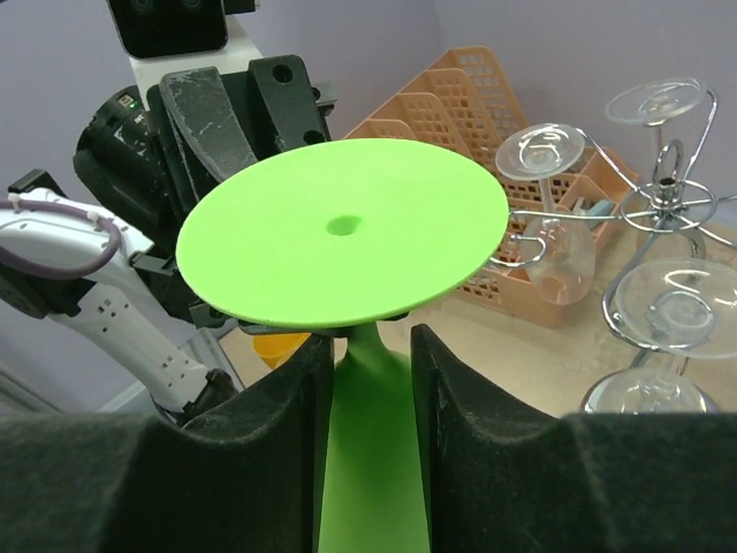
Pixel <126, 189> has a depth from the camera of 24.0 cm.
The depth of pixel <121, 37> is 17.1 cm.
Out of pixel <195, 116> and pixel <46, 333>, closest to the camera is pixel <195, 116>.
